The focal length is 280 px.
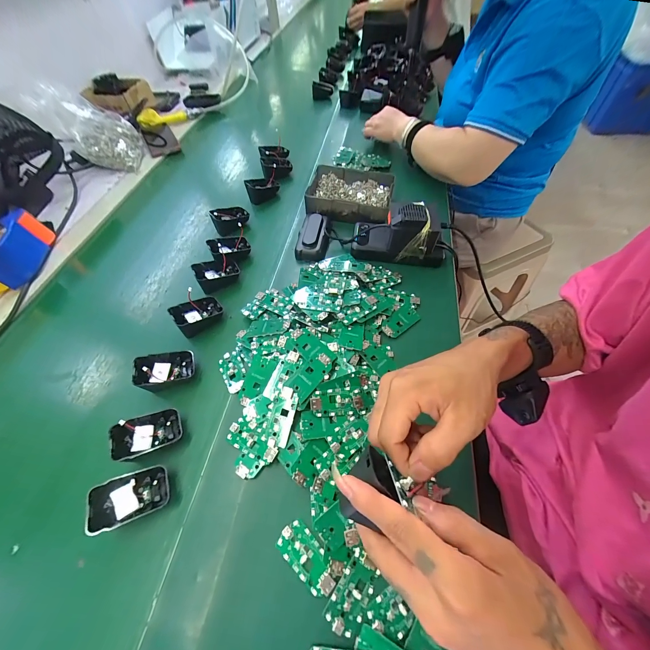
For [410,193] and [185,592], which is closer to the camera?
[185,592]

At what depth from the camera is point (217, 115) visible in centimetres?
90.7

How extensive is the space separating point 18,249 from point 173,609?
60.5cm

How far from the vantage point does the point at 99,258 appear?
693mm

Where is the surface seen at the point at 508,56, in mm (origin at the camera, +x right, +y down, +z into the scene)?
(307, -450, 477)

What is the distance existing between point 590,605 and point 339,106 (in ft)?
3.614

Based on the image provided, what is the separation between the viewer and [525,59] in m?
0.463

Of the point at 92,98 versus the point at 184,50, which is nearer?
the point at 92,98

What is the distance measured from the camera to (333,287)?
1.392ft

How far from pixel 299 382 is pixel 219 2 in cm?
160.6

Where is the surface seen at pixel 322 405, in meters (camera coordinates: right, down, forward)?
(-0.003, 0.094, 0.331)

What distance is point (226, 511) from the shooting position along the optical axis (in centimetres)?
29.4

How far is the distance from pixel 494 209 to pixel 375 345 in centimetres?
54.9

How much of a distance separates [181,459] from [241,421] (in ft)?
0.287

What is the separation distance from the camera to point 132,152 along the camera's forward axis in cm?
70.0

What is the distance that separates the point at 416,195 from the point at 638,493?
2.171ft

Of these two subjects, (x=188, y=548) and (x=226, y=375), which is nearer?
(x=188, y=548)

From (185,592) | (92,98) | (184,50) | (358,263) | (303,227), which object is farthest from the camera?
(184,50)

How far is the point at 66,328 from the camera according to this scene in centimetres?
57.4

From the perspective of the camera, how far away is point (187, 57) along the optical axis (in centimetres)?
115.4

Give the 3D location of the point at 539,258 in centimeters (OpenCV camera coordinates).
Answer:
(65.7, -20.2, 87.2)

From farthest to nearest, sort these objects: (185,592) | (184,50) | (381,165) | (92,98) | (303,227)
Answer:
(184,50), (92,98), (381,165), (303,227), (185,592)

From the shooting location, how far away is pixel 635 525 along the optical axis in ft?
0.836
